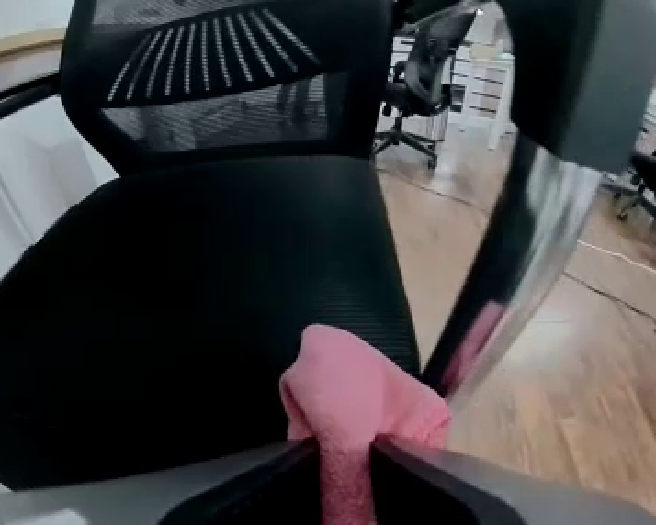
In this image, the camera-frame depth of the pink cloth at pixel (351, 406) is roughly 0.102m.
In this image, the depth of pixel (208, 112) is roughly 0.370m.
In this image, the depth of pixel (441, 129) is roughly 2.221m.
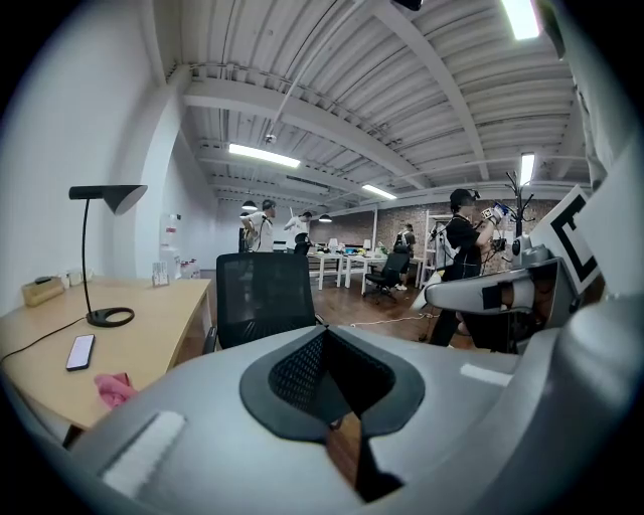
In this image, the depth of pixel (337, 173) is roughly 4.006m.
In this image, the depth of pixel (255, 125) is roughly 2.002m.
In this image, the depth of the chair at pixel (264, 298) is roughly 0.716m.
